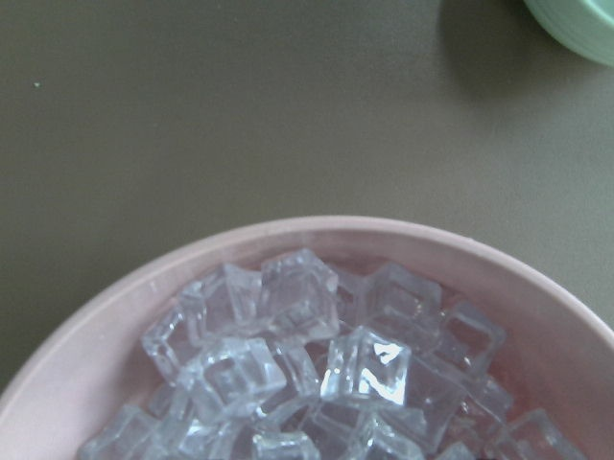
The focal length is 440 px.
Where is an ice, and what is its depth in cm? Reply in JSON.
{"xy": [271, 446], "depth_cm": 15.2}
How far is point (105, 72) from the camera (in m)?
0.21
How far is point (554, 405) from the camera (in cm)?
15.1
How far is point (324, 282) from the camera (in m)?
0.15
